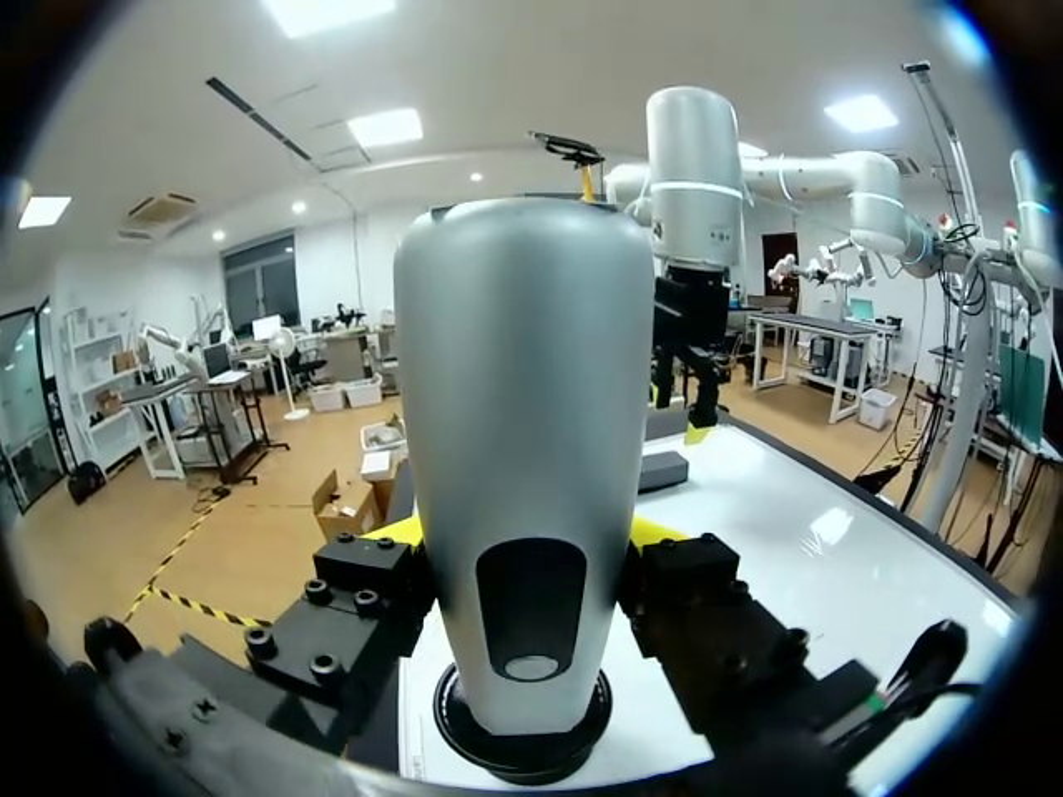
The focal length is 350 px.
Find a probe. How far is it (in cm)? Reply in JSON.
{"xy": [524, 482], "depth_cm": 6.7}
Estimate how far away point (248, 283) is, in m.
4.230
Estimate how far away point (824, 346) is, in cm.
275.4
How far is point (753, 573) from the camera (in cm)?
26.7
